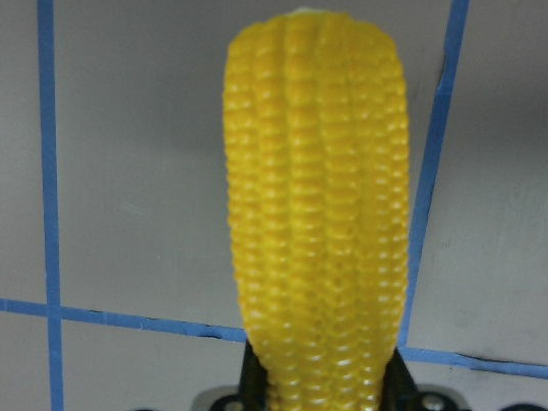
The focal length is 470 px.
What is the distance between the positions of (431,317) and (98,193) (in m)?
0.233

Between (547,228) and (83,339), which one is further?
(83,339)

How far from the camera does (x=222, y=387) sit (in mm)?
339

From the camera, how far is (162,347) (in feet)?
1.092

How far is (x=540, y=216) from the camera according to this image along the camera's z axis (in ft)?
0.943

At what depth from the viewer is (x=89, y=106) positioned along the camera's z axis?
0.290 m

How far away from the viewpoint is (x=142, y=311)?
0.326 m

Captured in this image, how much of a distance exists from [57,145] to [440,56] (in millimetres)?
239

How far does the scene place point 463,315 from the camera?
0.309m

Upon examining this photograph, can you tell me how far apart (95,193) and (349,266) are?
0.780ft

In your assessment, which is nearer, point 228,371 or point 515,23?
point 515,23

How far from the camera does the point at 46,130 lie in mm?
296

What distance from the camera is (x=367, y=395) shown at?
12.0 cm

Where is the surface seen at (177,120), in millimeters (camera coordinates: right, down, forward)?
(-59, -52, 288)

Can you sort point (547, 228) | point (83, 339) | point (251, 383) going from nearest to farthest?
point (251, 383), point (547, 228), point (83, 339)

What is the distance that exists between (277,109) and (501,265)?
24.8cm

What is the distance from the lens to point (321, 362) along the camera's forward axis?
0.114m

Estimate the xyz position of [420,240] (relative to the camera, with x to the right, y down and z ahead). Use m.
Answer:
(0.093, 0.022, 0.297)

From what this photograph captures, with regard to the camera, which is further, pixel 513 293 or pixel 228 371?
pixel 228 371

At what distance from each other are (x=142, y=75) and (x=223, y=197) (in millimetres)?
88

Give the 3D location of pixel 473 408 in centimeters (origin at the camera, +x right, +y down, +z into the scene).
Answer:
(13.9, 14.1, 32.8)

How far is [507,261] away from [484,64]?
0.407 feet

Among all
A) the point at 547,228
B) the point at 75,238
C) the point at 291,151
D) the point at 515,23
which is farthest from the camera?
the point at 75,238
